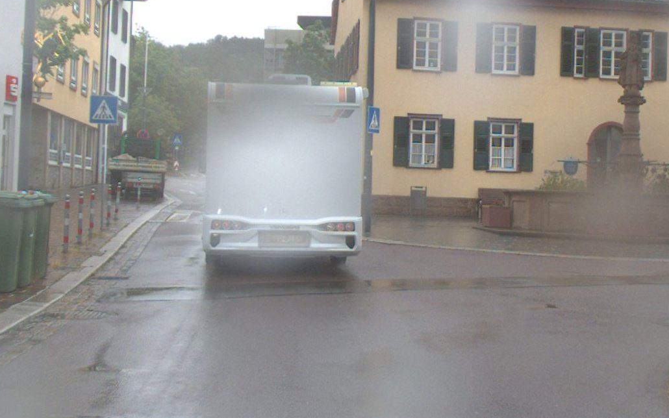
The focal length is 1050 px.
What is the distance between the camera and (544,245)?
20.5 metres

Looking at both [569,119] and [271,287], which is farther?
[569,119]

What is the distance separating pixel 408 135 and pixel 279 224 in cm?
2003

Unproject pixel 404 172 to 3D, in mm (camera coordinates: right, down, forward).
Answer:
(2294, -1115, 34122)

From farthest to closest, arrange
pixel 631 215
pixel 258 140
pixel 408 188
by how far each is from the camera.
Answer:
pixel 408 188
pixel 631 215
pixel 258 140

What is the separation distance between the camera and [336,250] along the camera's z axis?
1456 centimetres

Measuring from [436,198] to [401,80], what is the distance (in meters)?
3.85

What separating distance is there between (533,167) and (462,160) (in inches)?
94.6

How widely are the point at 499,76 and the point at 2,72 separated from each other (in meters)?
15.4

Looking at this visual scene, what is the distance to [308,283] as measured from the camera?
47.4 ft

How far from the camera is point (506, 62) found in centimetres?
3447

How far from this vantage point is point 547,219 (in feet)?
80.2

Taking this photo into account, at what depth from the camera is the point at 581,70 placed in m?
39.7

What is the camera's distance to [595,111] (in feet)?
114

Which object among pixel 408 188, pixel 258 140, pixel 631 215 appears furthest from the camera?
pixel 408 188

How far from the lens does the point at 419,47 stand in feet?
129

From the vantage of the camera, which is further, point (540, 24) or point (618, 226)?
point (540, 24)

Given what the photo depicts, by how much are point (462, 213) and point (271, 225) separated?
20349mm

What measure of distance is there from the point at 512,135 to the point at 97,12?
29.0m

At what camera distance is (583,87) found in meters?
34.6

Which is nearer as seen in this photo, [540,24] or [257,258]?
[257,258]

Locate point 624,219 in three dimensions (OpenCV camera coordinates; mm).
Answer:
(6319, 212, 22563)

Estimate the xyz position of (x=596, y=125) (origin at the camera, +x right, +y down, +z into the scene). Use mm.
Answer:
(8785, -2650, 34637)
